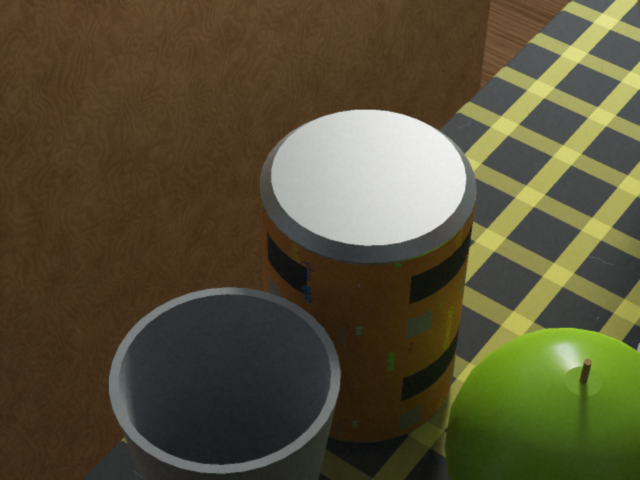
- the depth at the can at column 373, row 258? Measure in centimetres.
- Estimated at 41.3 cm.
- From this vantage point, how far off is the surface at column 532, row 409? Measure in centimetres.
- I'd estimate 41.2 cm.
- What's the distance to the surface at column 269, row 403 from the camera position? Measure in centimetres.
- Approximately 45.7 cm.
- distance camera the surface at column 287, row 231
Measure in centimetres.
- I'd say 42.2 cm.
